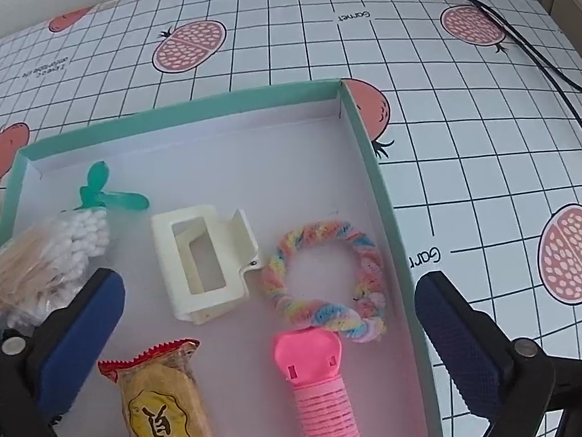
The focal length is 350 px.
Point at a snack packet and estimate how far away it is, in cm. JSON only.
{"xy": [160, 401], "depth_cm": 11.8}
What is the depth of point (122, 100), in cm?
25.8
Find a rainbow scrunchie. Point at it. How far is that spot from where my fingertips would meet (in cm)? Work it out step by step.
Where the fingertips would meet: at (269, 265), depth: about 12.9 cm
Rainbow scrunchie: at (363, 324), depth: about 11.9 cm
Forward = object depth - fingertip depth = 11.9 - 12.9 = -1.0 cm
Right of the fingertips: about 3.5 cm
Down from the fingertips: about 2.2 cm
Distance = sqrt(forward^2 + right^2 + down^2) = sqrt((-1.0)^2 + 3.5^2 + 2.2^2) = 4.3 cm
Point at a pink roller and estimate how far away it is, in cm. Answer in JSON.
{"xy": [309, 355], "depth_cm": 12.2}
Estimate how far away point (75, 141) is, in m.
0.21
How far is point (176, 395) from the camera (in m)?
0.12
